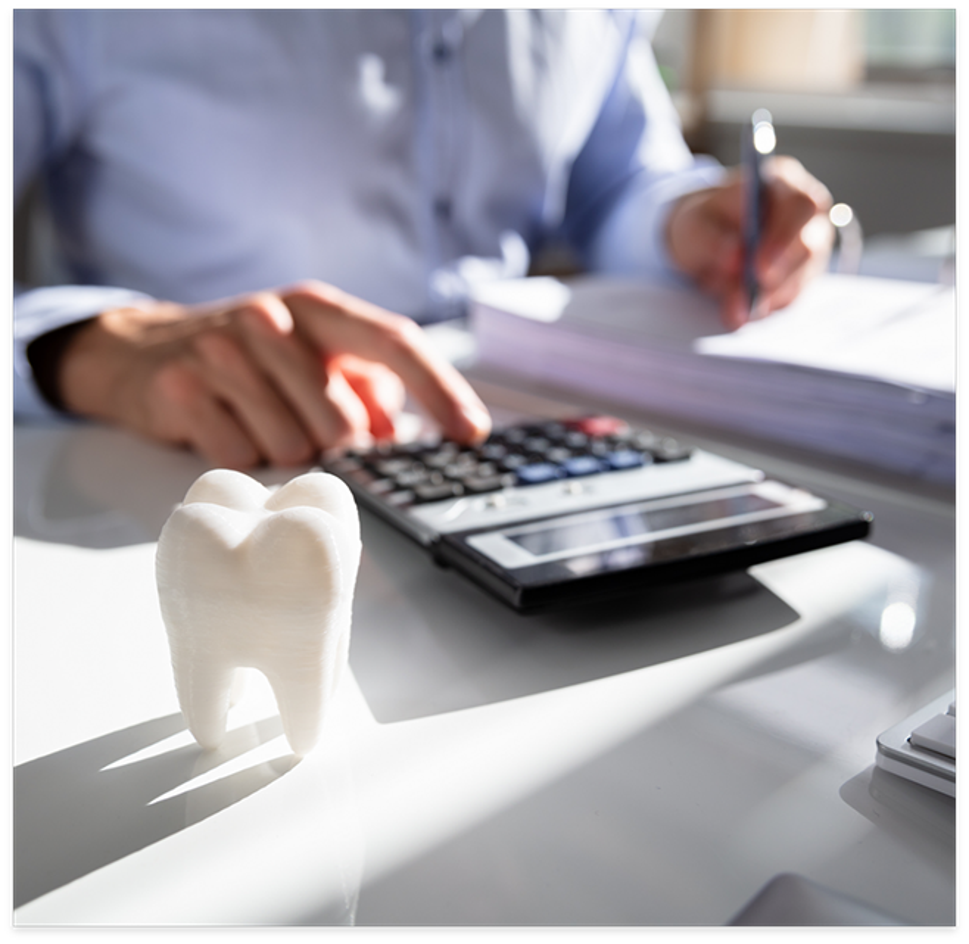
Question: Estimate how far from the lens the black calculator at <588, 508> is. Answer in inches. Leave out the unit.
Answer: 20.3

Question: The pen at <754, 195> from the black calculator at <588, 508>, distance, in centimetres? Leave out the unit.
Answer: 28.4

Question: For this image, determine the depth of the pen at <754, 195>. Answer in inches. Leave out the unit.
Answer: 28.7

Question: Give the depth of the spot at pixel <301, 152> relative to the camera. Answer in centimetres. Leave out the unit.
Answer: 80.8

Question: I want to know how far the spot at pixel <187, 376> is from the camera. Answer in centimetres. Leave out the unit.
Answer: 60.6

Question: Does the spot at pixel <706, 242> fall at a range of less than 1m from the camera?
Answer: yes

